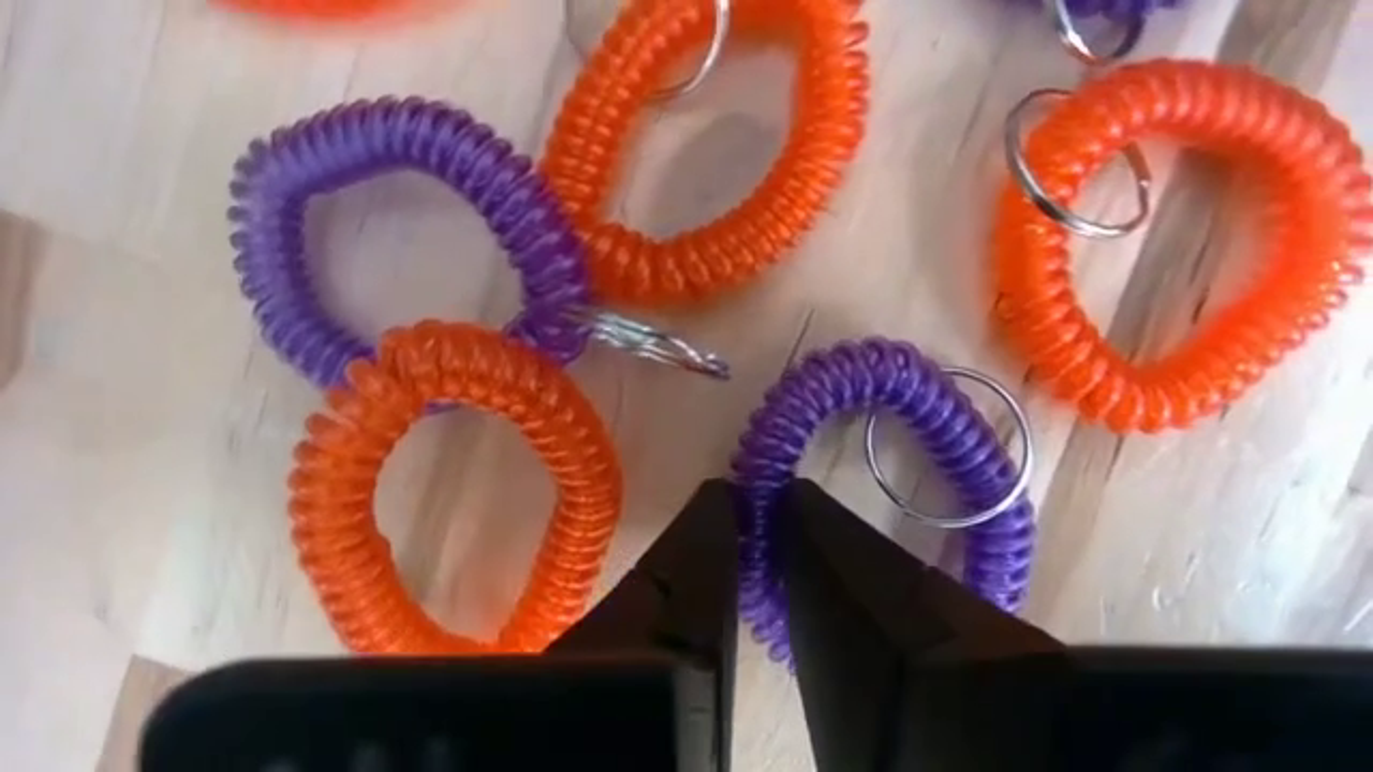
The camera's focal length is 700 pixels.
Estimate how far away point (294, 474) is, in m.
0.09
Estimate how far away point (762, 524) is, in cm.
9.3
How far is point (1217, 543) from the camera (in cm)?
9.7
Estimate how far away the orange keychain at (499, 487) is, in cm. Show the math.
Real size ~ 4.1 cm
Endpoints: (290, 487), (621, 487)
Apparent size = 621 - 290 = 331 px
Depth = focal length * real size / apparent size = 700 * 4.1 / 331 = 8.7 cm
